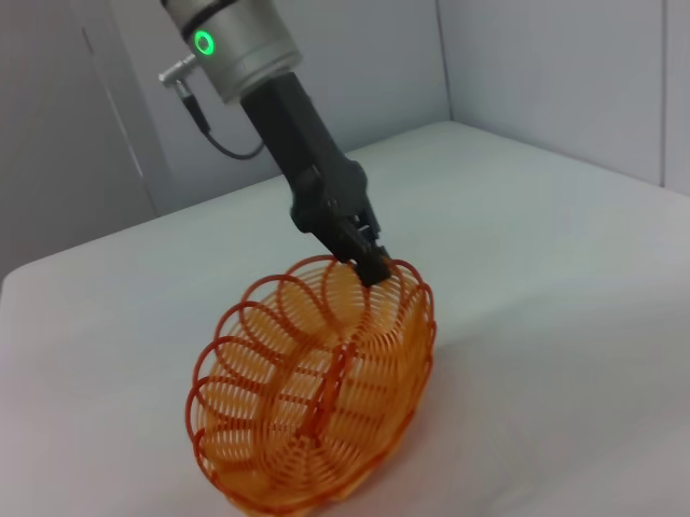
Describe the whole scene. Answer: A robot arm with a black gripper and a glowing green ring reaches down to the rim of an orange woven basket with a looped edge. The basket is tilted above or on a plain white surface. Pale grey panels stand in the background.
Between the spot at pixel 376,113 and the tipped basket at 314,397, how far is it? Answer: 57.2 centimeters
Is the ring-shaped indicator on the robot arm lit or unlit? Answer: The ring-shaped indicator is lit.
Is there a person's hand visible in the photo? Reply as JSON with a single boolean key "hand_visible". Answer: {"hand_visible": false}
